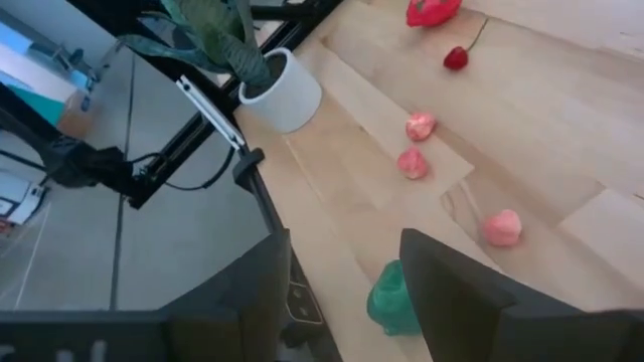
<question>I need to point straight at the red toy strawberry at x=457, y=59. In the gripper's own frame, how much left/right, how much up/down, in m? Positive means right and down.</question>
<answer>(0.134, -0.056)</answer>
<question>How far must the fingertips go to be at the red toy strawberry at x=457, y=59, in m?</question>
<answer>0.305</answer>
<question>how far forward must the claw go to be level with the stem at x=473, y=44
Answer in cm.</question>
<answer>28.4</answer>
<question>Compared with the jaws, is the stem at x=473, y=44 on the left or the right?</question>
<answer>right</answer>
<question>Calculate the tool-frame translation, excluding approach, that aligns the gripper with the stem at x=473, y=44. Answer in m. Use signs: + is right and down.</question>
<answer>(0.155, -0.072)</answer>
